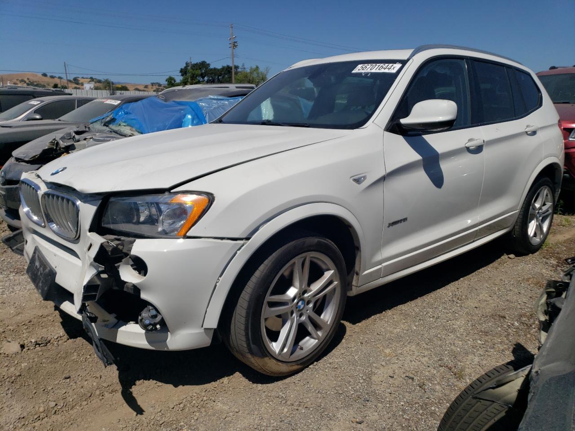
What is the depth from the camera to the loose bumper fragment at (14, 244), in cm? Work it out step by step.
Opposite edges: (21, 229), (21, 256)
True size across the view ≈ 18.1 cm
Apparent size = 256 − 229 = 27 px
Focal length ≈ 460 px
Distance from the camera = focal length × true size / apparent size = 460 × 18.1 / 27 = 308.4 cm
